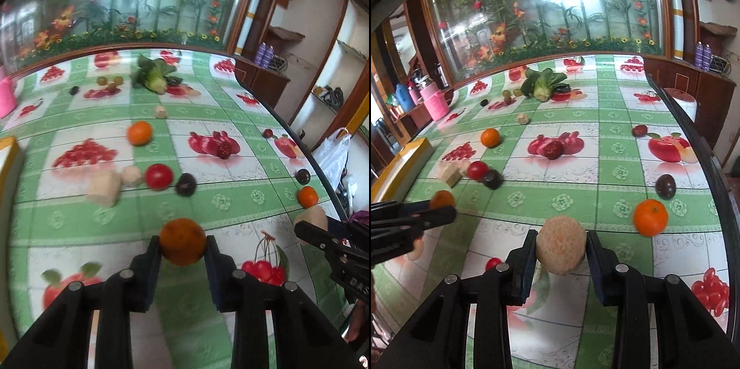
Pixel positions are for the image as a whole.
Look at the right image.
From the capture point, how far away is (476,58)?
3.457ft

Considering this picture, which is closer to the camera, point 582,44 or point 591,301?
point 591,301

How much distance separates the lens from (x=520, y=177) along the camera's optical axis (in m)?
0.234

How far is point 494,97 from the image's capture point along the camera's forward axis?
501 millimetres

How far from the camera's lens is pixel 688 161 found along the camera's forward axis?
197 millimetres

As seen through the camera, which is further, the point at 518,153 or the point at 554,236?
the point at 518,153

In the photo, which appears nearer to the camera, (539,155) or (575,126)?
(539,155)

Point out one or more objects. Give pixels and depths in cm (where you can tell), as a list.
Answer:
- pale rough ball (561, 249): 10.1 cm
- bench (590, 176): 21.2 cm
- yellow-rimmed tray (405, 168)

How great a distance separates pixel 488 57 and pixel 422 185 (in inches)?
51.72

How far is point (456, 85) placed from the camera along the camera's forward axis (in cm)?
118.4

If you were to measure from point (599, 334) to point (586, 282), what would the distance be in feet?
0.170

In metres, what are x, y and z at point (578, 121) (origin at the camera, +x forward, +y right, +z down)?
(0.298, 0.042, -0.112)

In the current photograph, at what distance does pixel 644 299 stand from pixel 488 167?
261 millimetres

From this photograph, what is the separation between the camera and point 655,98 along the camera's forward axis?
328 mm

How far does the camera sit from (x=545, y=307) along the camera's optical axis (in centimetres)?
12.5

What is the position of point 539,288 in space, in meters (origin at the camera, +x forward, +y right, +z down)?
(0.138, -0.015, 0.094)

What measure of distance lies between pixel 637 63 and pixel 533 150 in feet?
1.506

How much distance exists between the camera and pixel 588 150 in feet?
0.803
